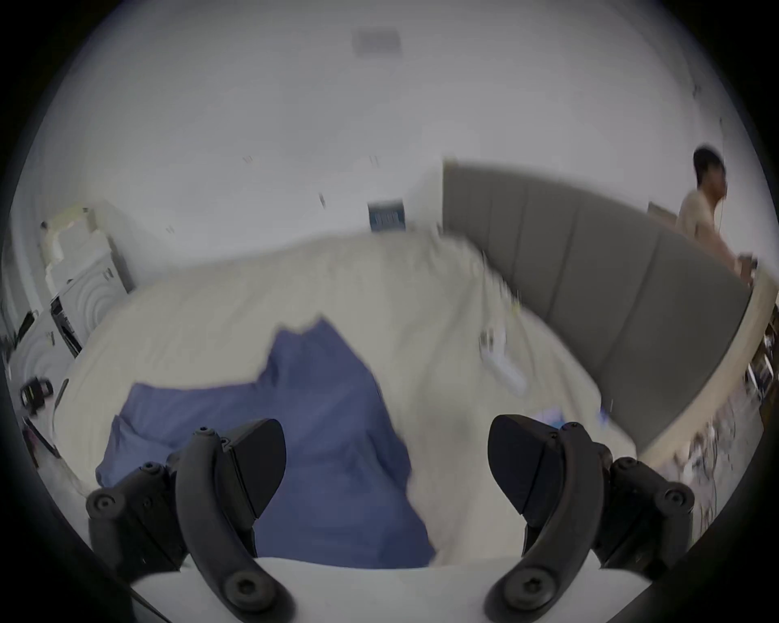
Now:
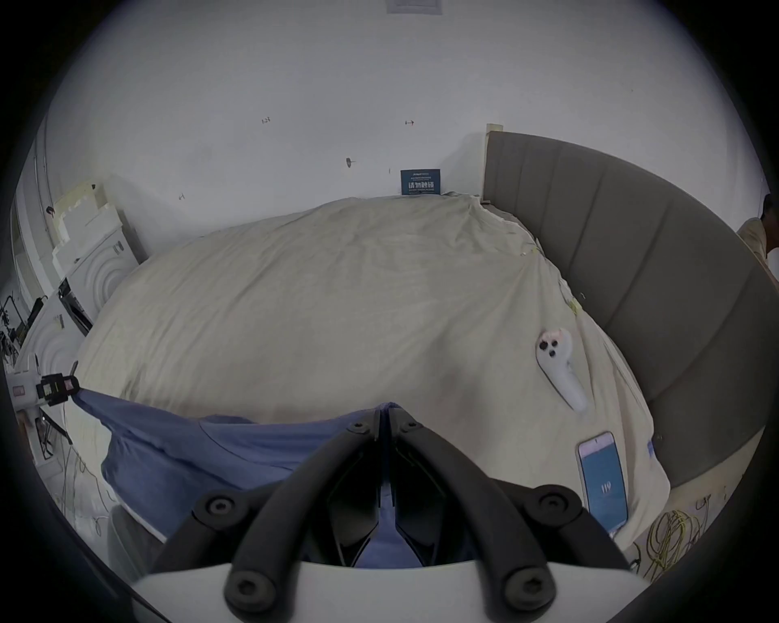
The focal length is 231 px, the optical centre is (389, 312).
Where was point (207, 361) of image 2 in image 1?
[207, 375]
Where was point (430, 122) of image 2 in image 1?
[392, 161]
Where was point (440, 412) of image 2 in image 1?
[401, 398]
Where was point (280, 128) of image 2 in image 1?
[260, 169]
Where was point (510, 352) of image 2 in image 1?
[457, 350]
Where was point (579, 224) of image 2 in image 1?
[516, 241]
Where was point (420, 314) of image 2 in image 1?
[383, 327]
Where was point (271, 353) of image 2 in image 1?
[263, 365]
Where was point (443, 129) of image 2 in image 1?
[404, 167]
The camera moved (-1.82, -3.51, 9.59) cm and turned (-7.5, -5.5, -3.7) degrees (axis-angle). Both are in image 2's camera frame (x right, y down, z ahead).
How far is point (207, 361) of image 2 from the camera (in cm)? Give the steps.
Match in image 1: (207, 375)
Lens distortion: too large to triangulate
Estimated depth: about 35.3 cm
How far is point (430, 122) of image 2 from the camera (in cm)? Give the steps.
Match in image 1: (392, 161)
Lens distortion: too large to triangulate
Estimated depth: about 73.7 cm
